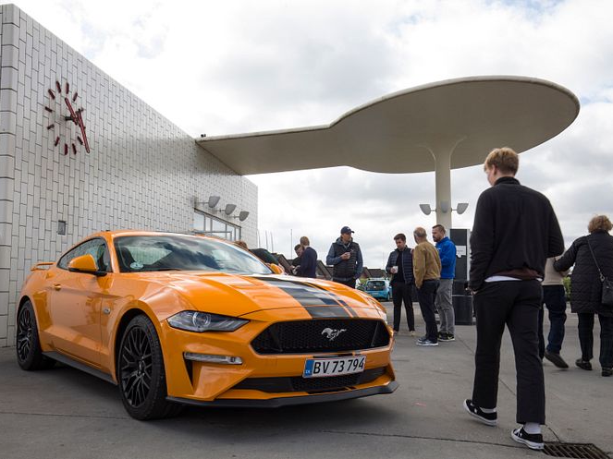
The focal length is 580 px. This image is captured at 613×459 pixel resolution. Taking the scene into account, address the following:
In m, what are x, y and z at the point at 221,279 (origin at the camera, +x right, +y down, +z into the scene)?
(-0.60, 0.35, 4.14)

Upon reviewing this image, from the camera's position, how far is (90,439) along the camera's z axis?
345 cm

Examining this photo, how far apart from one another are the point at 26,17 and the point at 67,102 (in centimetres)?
149

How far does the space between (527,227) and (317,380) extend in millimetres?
1647

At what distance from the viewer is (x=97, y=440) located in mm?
3425

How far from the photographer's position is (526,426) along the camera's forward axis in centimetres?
349

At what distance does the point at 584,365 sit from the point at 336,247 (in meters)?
4.67

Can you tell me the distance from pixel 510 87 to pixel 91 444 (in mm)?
12375

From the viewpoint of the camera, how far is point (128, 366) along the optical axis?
3941mm

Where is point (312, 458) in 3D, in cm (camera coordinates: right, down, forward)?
(3, 122, 312)

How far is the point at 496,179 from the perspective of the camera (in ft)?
13.1

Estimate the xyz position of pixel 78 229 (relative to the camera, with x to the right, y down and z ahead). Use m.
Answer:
(-3.97, 0.00, 10.11)

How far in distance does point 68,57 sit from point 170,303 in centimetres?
774

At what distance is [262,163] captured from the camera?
62.6 feet

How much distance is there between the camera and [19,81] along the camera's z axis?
8.52m

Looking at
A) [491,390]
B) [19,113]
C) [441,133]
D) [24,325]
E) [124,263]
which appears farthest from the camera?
[441,133]

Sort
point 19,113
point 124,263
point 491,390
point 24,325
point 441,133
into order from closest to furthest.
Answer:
point 491,390
point 124,263
point 24,325
point 19,113
point 441,133

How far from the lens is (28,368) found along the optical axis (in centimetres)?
587

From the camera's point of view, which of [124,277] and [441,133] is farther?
[441,133]

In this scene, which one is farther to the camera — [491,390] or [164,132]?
[164,132]

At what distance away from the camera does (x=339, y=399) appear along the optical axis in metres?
3.61

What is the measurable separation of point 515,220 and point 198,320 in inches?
82.3

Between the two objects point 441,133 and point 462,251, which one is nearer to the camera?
point 462,251
